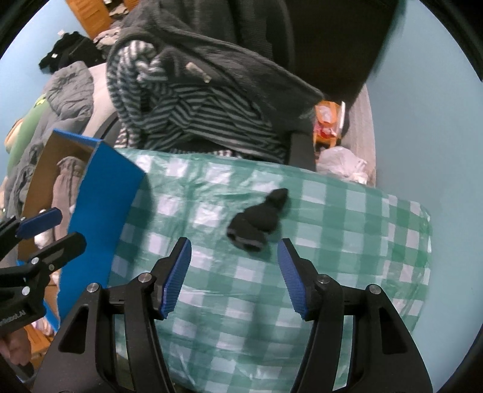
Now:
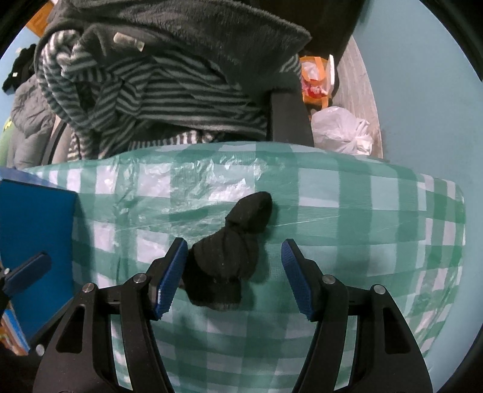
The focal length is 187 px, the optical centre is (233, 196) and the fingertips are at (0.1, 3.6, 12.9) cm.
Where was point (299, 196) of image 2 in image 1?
[302, 194]
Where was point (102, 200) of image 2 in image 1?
[171, 181]
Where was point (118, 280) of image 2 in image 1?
[171, 239]
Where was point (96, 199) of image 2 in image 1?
[165, 179]
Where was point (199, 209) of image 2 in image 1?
[244, 194]
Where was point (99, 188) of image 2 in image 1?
[170, 172]
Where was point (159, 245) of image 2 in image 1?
[214, 213]
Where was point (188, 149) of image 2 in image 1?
[238, 160]
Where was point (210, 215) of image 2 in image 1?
[251, 198]
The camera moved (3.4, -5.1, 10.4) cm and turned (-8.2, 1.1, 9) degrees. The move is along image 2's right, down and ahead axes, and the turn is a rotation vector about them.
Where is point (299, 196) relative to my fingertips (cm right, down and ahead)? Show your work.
In image 1: (302, 194)
Lens distortion: small
Without the rotation = (302, 194) rotated by (8.2, -1.1, -9) degrees = (296, 157)
Parallax in y = 157 - 196 = -39 px
Pixels from centre = 157 - 196 = -39 px
Depth = (focal length * move down - pixels from centre * move ahead) / parallax = (187 * (-5.1) - (-39) * 10.4) / (-39) = (-953.7 - (-405.6)) / (-39) = -548.1 / (-39) = 14.1 cm
Right of the camera: about 5.2 cm
Down from the camera: about 0.1 cm
From the fingertips = (right, down, depth) - fingertips = (5.2, 0.1, 14.1) - (0.1, 3.6, 12.9) = (5.1, -3.5, 1.2) cm
Between the fingers? no
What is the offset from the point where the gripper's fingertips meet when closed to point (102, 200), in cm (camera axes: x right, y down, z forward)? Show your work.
In image 1: (171, 181)
Lens distortion: too large to triangulate
Depth: about 16.2 cm
Right of the camera: about -13.9 cm
Down from the camera: about 0.5 cm
From the fingertips = (right, down, depth) - fingertips = (-13.9, 0.5, 16.2) - (0.1, 3.6, 12.9) = (-14.0, -3.1, 3.3) cm
Between the fingers? no
